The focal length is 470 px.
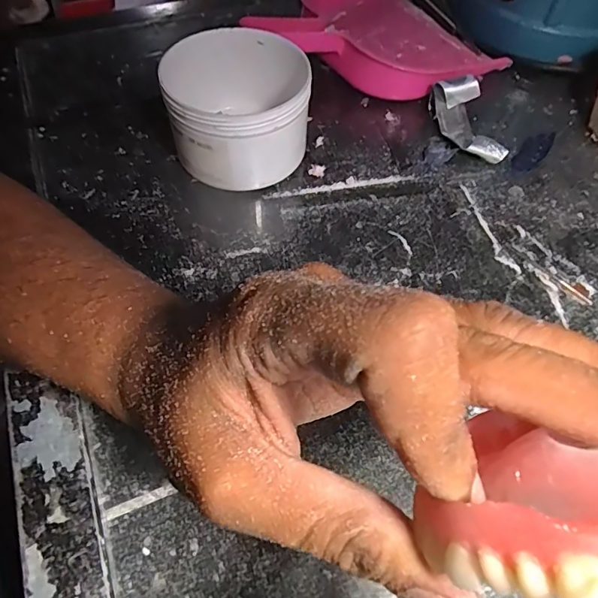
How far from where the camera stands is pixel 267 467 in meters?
0.119

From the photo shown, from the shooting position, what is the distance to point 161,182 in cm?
31.4

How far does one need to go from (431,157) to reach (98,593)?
0.315 meters

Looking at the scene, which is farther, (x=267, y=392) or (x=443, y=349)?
(x=267, y=392)

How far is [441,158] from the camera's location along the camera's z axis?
33.0 cm

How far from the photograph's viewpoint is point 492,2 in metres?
0.384

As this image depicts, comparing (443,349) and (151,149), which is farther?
(151,149)

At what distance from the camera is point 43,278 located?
7.55 inches

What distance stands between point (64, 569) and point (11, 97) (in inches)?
13.39

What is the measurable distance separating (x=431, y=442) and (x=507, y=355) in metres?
0.026

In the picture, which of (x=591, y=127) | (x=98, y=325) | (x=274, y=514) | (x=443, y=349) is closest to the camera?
(x=443, y=349)

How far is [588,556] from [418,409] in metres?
0.036

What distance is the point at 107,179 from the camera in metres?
0.314

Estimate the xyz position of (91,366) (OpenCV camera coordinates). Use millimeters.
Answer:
(-77, 25, 174)

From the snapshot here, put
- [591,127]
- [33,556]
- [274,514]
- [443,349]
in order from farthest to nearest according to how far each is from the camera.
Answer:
[591,127], [33,556], [274,514], [443,349]

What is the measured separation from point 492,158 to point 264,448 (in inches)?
11.33

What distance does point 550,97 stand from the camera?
1.235ft

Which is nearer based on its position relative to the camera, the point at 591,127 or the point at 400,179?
the point at 400,179

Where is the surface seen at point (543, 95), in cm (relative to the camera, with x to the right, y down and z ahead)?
(19.8, -16.5, 37.8)

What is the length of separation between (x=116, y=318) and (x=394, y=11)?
401 mm

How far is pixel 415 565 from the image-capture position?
10.3 cm

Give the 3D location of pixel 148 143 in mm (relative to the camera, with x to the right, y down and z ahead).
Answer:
(-107, -111, 333)

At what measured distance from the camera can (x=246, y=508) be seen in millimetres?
115
